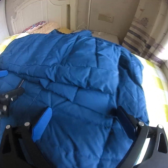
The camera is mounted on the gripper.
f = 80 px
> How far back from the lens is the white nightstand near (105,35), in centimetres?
75.3 centimetres
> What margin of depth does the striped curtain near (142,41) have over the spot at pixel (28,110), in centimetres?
34.2 centimetres
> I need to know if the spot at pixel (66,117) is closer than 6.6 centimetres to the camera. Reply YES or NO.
NO
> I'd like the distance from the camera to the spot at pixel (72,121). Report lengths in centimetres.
9.9 centimetres
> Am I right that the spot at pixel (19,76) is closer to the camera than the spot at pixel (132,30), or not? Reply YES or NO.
YES
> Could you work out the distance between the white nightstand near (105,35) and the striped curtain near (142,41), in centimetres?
44.0 centimetres
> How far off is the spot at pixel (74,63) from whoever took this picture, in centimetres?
13.1 centimetres
